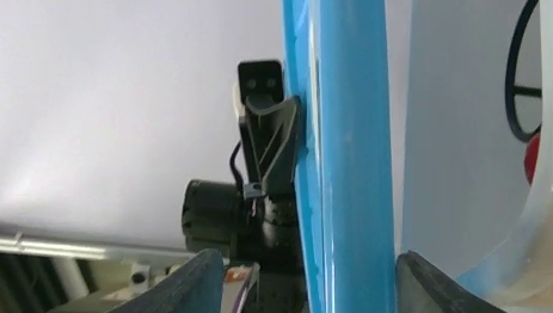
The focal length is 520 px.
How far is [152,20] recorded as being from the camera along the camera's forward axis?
2.260 ft

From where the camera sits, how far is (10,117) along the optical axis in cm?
83.1

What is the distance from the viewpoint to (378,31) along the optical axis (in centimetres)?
13.9

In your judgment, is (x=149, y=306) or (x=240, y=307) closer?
(x=149, y=306)

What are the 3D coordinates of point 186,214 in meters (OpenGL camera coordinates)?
(-0.082, -0.054, -0.485)

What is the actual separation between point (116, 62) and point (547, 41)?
2.251 ft

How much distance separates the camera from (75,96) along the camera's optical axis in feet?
2.573

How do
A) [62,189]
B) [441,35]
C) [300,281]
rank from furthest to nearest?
1. [62,189]
2. [300,281]
3. [441,35]

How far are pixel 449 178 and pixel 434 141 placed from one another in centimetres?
2.7

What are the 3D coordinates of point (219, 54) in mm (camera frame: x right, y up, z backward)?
(-75, 135, -706)

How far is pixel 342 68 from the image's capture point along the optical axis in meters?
0.139

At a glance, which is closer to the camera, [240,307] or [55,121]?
[240,307]

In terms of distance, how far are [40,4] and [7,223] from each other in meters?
0.483

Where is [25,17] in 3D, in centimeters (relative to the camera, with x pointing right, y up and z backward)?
(-33.0, 18.2, -71.7)

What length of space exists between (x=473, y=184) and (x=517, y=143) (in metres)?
0.042

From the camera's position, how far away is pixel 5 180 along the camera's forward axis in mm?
922

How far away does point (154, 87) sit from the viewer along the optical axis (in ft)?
2.475

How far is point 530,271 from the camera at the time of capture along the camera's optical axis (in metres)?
0.126

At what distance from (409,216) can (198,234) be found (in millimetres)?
233

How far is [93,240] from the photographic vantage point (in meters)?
0.992

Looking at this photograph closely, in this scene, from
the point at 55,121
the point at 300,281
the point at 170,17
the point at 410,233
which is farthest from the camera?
the point at 55,121

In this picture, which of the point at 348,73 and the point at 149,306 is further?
the point at 348,73

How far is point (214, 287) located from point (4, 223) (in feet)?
3.291
